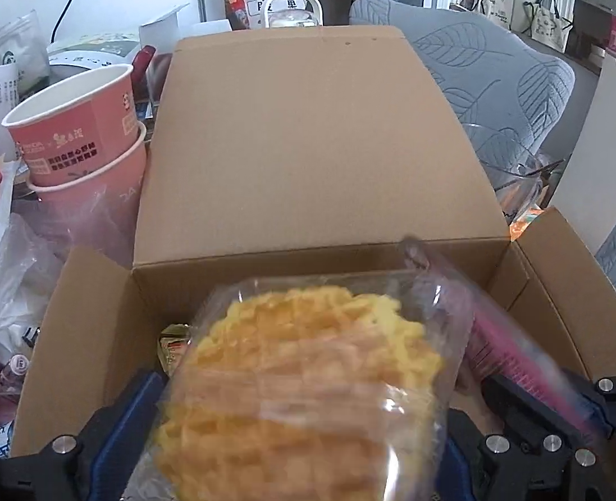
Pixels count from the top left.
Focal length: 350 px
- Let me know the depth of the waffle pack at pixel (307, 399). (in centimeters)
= 6.9
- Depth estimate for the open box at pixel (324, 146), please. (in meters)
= 0.213
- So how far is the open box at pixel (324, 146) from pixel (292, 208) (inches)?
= 2.1
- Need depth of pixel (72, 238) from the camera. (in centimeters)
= 14.9
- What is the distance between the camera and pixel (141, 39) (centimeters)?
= 24.2
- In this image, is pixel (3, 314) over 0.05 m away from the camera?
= Yep
